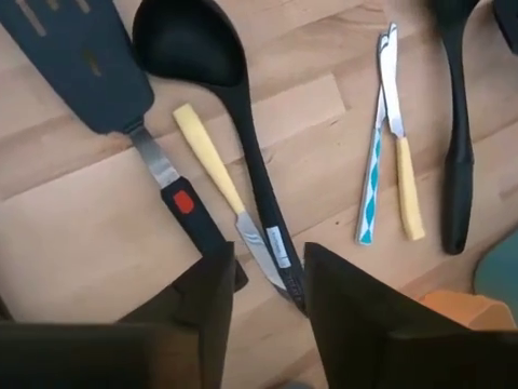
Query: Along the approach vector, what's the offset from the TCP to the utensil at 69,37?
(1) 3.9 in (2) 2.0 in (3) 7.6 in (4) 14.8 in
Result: (3)
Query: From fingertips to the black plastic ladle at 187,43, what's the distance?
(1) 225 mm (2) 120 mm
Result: (1)
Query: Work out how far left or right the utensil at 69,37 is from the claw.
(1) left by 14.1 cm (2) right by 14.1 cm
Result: (1)
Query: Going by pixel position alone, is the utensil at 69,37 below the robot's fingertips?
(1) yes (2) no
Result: (2)
